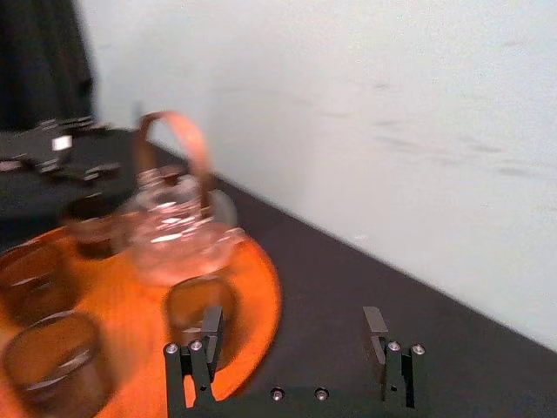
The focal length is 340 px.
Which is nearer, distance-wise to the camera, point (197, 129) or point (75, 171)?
point (75, 171)

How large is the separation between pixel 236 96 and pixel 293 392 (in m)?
0.545

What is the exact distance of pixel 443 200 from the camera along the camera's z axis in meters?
0.397

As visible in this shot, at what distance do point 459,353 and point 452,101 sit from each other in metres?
0.261

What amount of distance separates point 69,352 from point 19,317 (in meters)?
0.070

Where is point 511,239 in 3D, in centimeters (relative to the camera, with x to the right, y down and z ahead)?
(24.4, 2.6, 36.0)

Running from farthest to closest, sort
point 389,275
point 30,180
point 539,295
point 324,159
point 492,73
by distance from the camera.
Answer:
point 30,180 → point 324,159 → point 389,275 → point 539,295 → point 492,73

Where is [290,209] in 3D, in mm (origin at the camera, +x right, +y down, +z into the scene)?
(16, -8, 579)

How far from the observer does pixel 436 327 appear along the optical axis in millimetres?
371

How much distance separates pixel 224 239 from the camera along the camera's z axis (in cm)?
35.3

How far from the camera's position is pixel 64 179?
38.2 centimetres

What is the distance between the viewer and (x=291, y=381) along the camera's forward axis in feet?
0.999

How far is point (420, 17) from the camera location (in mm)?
359

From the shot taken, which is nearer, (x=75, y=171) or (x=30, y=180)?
(x=75, y=171)

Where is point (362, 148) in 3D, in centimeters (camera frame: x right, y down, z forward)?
(10.8, -8.7, 45.1)

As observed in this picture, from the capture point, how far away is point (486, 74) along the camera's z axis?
0.332 meters

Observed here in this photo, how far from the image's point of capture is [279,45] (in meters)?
0.497

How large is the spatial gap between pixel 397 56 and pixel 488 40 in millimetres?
92

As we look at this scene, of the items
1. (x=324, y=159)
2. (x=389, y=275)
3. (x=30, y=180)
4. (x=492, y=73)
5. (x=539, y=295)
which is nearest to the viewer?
(x=492, y=73)

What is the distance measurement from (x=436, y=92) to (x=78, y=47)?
983mm

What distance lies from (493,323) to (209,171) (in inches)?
13.93

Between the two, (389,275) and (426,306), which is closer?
(426,306)

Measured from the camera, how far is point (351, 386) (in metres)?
0.305
